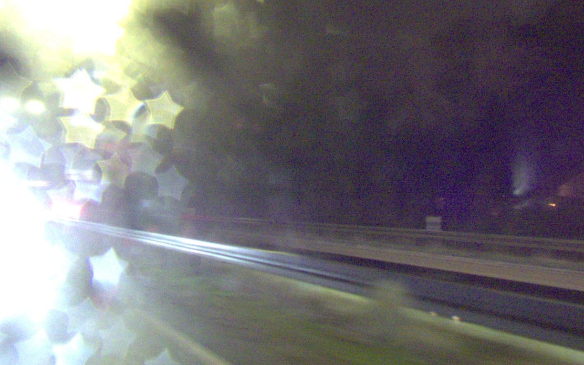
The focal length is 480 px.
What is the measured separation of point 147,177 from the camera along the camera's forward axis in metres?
54.2

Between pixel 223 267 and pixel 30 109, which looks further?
pixel 30 109

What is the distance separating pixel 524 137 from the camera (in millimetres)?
25510

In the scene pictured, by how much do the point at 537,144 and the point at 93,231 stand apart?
2421 cm

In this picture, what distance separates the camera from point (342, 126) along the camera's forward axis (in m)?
31.6

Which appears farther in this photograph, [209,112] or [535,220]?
[209,112]

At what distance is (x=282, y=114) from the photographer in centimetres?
5301

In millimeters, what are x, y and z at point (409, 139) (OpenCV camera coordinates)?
(13947, -4972, 56261)

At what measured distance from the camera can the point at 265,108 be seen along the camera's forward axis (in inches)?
1795

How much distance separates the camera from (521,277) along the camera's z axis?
10.4 m

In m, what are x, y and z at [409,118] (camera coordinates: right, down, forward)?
(13.92, -7.39, 56.11)

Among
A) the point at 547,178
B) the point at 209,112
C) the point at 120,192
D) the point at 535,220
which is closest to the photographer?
the point at 535,220

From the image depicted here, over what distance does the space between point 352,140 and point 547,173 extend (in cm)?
1108

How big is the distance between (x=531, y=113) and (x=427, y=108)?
26.8 m

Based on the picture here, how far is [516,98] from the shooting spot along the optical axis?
25.0m

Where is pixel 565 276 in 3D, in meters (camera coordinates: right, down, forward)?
(6.35, 2.13, 10.78)

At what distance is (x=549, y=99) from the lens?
80.4 ft

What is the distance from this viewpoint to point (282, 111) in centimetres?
5801

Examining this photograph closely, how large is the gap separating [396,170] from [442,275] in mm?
18374

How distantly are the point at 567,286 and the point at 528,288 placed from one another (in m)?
0.93

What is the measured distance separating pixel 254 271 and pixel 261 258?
1.57m

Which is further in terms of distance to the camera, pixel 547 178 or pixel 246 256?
pixel 547 178

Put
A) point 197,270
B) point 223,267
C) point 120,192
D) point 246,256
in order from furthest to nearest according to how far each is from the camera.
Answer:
point 120,192 → point 197,270 → point 223,267 → point 246,256
